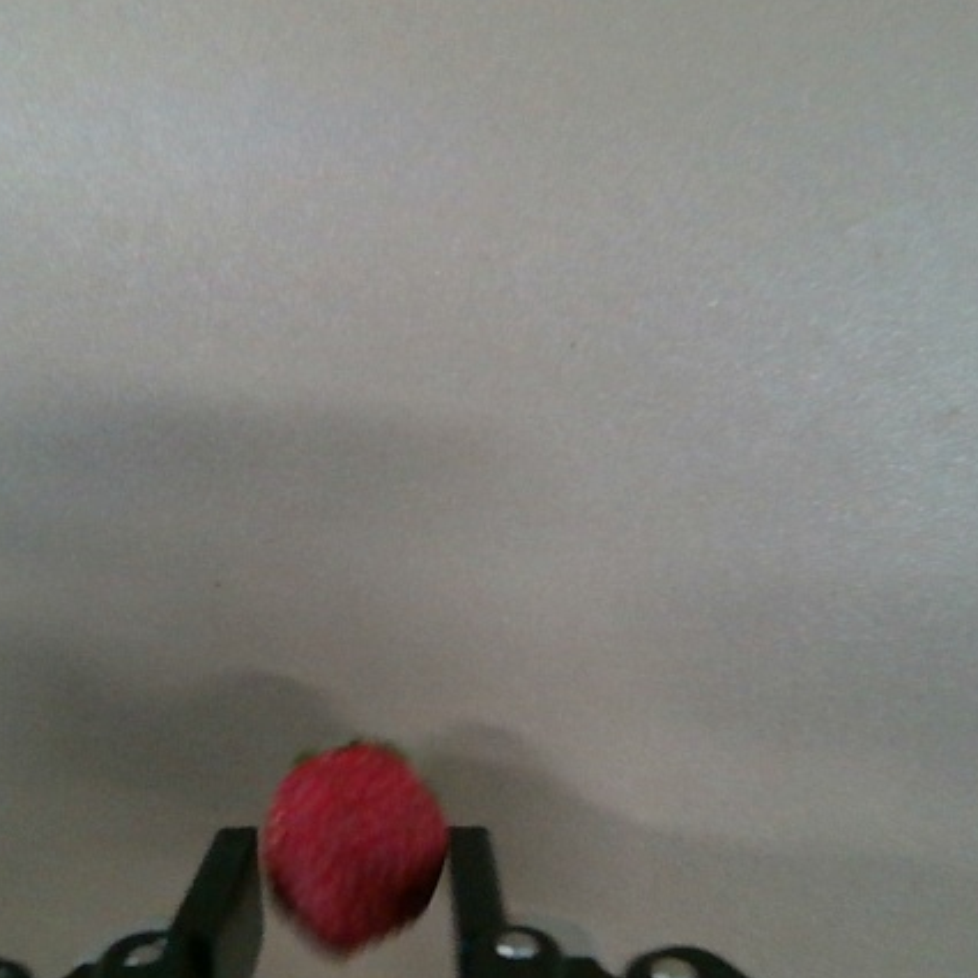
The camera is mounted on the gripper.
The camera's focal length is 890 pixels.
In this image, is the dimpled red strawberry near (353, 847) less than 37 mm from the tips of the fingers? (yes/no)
yes
